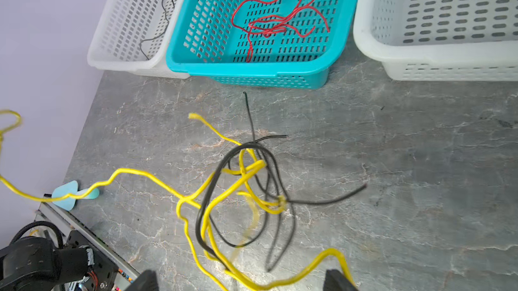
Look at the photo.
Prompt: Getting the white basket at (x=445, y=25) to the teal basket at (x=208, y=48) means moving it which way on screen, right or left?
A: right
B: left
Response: B

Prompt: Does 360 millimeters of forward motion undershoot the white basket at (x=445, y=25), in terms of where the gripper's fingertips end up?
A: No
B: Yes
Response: A

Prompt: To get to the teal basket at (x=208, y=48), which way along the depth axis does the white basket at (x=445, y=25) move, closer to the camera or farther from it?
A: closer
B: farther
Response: B

